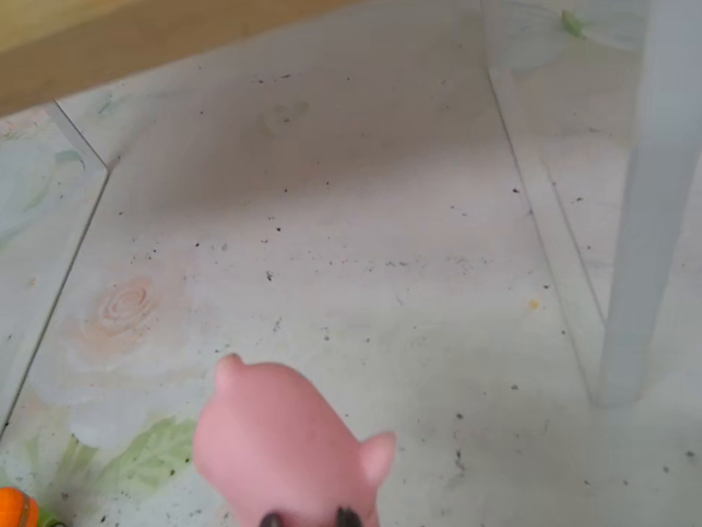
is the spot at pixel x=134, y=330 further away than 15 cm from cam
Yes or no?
Yes.
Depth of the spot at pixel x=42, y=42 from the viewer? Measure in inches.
Roughly 3.3 in.
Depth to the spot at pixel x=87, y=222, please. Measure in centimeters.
It's roughly 33.1 cm from the lens.
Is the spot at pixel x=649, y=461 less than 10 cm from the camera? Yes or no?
No.
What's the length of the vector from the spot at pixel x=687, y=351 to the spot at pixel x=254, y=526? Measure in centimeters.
Just about 16.7 cm.
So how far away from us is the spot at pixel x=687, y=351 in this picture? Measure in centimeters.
The depth is 18.9 cm.
